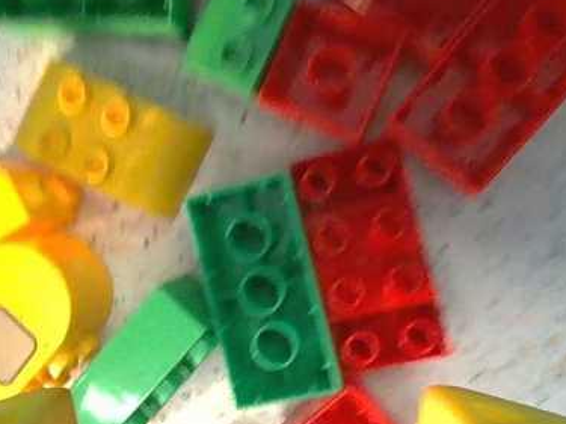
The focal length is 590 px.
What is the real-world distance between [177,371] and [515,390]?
0.10m

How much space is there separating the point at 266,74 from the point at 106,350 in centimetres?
9.2

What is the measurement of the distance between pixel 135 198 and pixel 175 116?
0.03m

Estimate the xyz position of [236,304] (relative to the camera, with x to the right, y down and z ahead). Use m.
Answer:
(-0.014, 0.027, 0.174)

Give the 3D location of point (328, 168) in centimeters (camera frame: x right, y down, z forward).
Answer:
(1.2, -1.2, 16.6)

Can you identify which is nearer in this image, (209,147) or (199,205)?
(199,205)

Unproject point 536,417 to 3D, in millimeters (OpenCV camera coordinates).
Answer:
(33, 27, 81)

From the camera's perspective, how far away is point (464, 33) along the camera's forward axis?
16.1cm

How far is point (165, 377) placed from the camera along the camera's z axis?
0.17m

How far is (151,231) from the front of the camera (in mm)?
198

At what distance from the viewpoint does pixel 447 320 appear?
0.19 metres

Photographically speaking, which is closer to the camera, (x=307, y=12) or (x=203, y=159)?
(x=307, y=12)

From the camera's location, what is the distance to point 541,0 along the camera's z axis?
160 mm

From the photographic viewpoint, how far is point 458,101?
0.16 meters

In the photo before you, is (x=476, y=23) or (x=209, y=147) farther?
(x=209, y=147)

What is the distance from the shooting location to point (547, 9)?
159 mm

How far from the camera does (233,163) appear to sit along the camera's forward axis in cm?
19.3

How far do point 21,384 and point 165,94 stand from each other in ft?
0.33

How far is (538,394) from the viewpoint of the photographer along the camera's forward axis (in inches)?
7.20

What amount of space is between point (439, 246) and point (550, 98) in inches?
2.08

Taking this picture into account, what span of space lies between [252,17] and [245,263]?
69 millimetres
